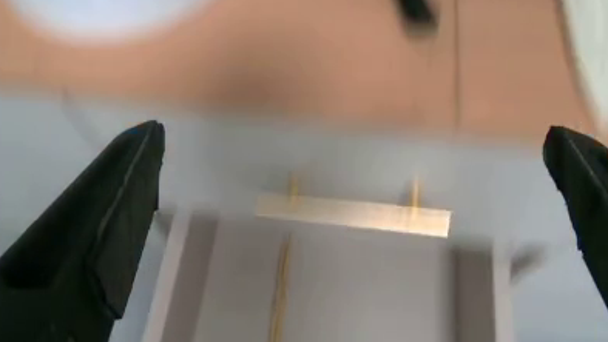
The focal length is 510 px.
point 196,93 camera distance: 0.288 m.
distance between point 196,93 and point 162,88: 0.020 m.
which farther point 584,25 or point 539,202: Point 539,202.
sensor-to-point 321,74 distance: 0.293 m.
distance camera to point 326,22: 0.311 m.
